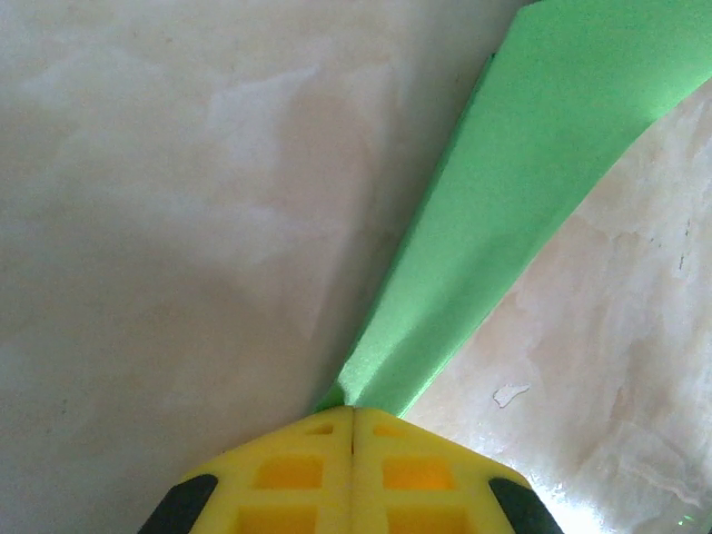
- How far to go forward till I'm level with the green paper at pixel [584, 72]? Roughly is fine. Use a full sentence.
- Counting only the direction the gripper points, the green paper at pixel [584, 72] is ahead of the jaw tips by 5 cm.
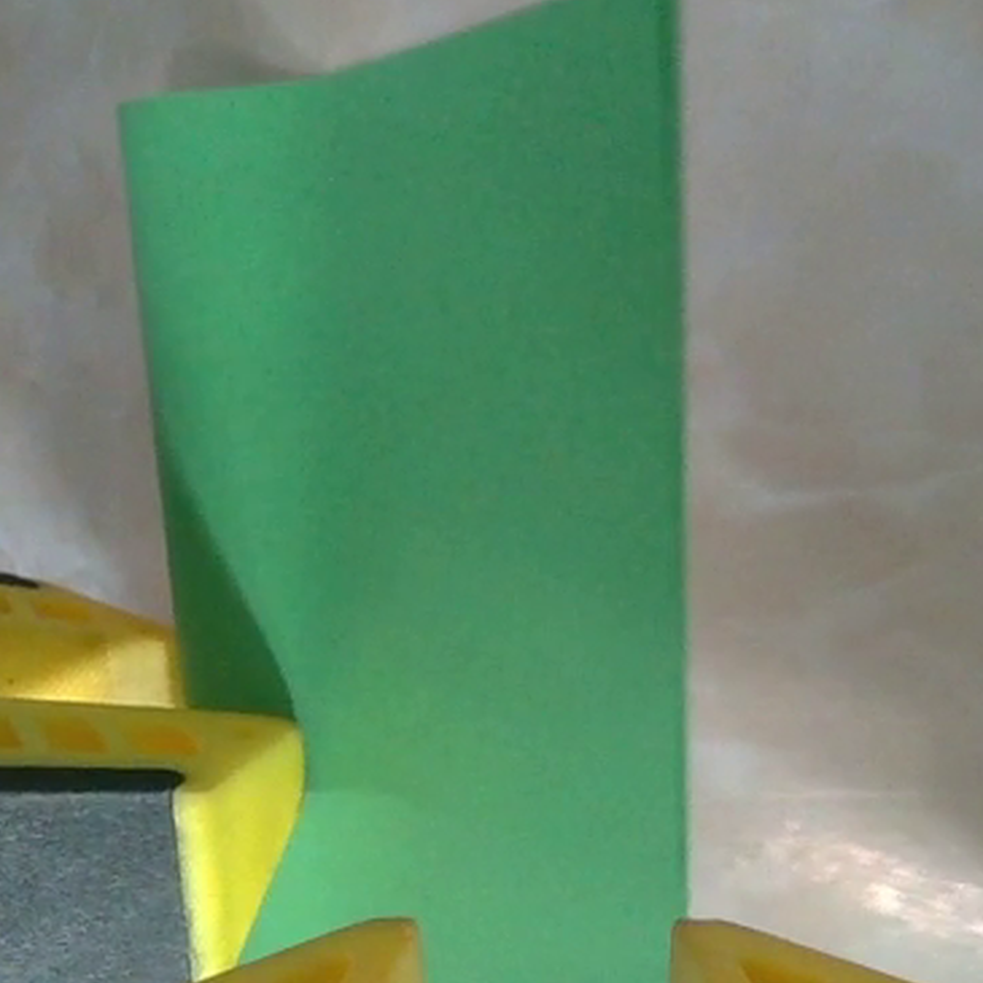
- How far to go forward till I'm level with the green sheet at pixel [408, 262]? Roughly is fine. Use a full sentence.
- Counting only the direction the gripper points, the green sheet at pixel [408, 262] is ahead of the jaw tips by 7 cm.
